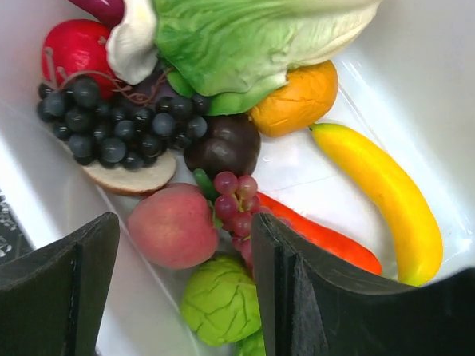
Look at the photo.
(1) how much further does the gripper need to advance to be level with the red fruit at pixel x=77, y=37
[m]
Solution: 0.172 metres
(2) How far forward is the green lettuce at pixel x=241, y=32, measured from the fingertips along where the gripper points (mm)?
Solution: 151 millimetres
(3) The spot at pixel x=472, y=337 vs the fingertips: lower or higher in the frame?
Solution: Lower
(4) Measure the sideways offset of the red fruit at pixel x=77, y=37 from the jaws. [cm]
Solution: 8.6 centimetres to the left
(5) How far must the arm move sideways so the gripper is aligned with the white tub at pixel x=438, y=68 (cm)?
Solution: 18.9 centimetres to the right
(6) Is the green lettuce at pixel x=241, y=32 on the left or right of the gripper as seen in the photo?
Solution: Right
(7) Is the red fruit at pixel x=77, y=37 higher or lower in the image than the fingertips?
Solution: Higher
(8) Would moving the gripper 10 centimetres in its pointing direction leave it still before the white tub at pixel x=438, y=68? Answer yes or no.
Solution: Yes
